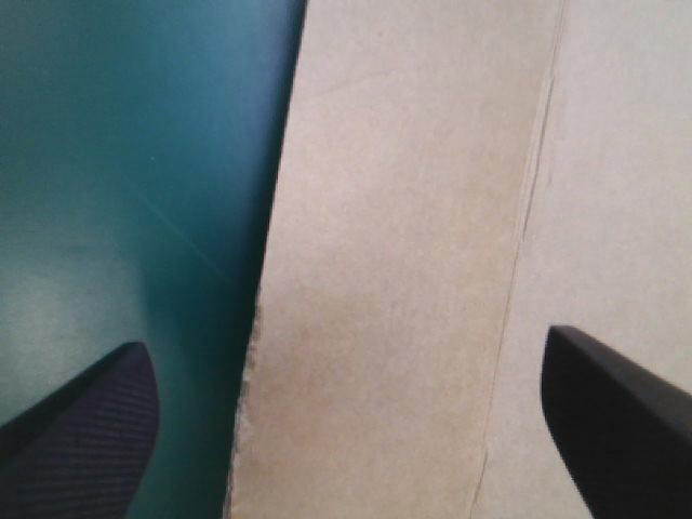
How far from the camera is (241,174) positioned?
182mm

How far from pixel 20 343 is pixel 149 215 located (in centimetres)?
5.6

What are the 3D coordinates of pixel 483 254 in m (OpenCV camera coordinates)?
(0.054, 0.008, 0.204)

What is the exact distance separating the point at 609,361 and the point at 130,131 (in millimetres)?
150

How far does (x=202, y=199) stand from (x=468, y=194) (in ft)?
0.317

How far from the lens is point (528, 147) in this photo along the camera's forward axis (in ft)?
0.677

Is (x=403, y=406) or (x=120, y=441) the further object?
(x=403, y=406)

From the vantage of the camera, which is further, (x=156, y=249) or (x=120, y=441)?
(x=156, y=249)

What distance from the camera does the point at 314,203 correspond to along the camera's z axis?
0.185m

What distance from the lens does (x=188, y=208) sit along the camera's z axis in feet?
0.588

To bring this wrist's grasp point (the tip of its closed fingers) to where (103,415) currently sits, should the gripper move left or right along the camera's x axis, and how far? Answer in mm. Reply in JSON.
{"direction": "left", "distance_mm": 44}

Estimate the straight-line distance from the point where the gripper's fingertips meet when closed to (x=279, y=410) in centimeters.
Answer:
7.5

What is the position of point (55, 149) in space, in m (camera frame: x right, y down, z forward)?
(-0.090, -0.026, 0.170)

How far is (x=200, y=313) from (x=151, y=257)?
0.025 meters

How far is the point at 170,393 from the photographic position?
182mm

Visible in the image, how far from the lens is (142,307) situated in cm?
17.8

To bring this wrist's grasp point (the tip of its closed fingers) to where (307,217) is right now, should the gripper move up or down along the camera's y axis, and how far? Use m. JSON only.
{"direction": "up", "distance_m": 0.037}

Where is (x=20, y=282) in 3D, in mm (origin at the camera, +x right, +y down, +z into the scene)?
(-101, 16, 169)

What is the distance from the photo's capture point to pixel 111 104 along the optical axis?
0.172m

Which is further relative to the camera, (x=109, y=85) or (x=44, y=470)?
(x=109, y=85)

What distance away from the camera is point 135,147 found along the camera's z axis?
0.175 meters

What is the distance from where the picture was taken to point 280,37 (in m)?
0.182

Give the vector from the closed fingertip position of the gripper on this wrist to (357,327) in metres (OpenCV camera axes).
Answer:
(0.004, 0.002, 0.071)

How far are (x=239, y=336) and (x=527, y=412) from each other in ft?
0.385

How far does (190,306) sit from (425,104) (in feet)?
0.358
